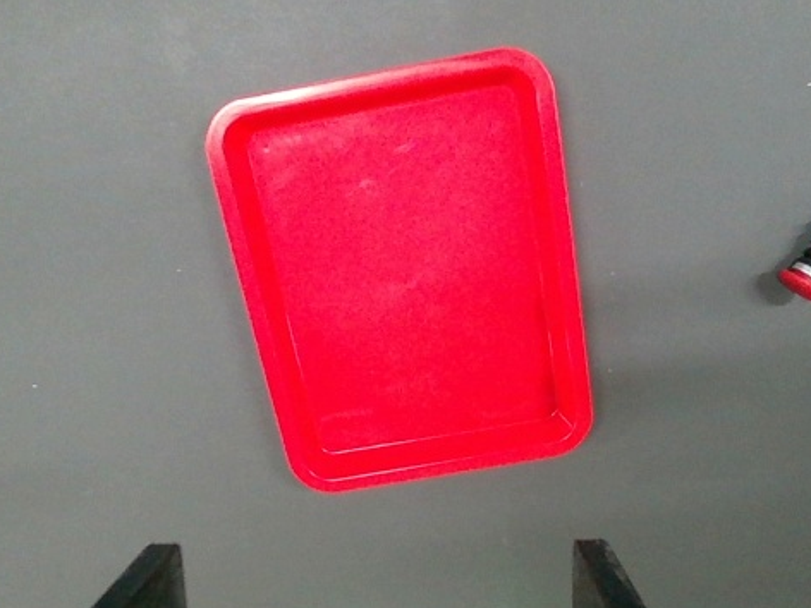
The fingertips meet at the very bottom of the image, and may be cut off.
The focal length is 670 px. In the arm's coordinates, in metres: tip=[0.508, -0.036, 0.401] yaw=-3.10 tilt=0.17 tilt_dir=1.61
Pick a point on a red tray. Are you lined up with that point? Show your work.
Red tray: at (401, 267)
Going straight down, the gripper lands at: (410, 283)
Offset right in the image ≈ -0.008 m
Offset up in the image ≈ 0.014 m
Image right, in the arm's axes = (cos(yaw), sin(yaw)) = (cos(-3.10), sin(-3.10)) = (-0.999, -0.042)
Image up, in the arm's axes = (-sin(yaw), cos(yaw)) = (0.042, -0.999)
Move = offset right * image right + offset up * image up = -0.008 * (-0.999, -0.042) + 0.014 * (0.042, -0.999) = (0.009, -0.014) m
Goal = tip + move = (0.508, -0.036) + (0.009, -0.014) = (0.517, -0.050) m
Length of the move = sqrt(0.009^2 + (-0.014)^2) = 0.017 m
Lined up (within 0.02 m)? 0.017 < 0.02, so yes
